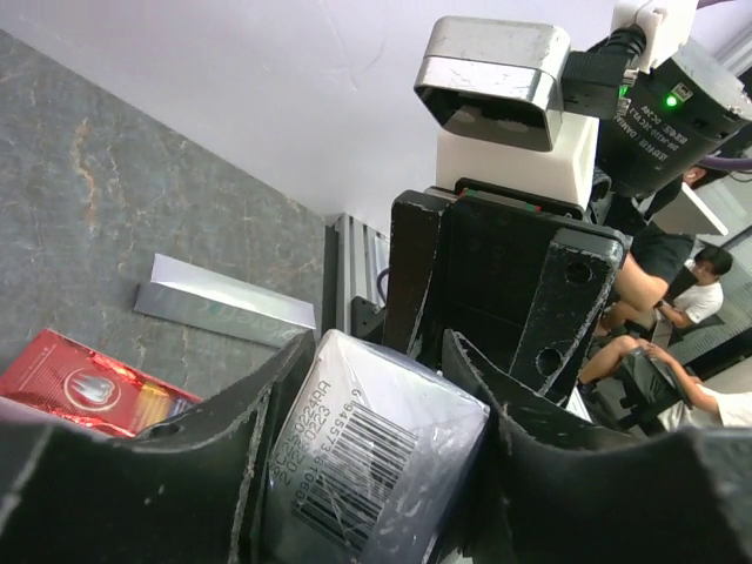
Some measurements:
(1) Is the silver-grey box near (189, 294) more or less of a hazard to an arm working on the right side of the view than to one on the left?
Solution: less
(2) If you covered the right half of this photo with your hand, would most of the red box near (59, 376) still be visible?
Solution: yes
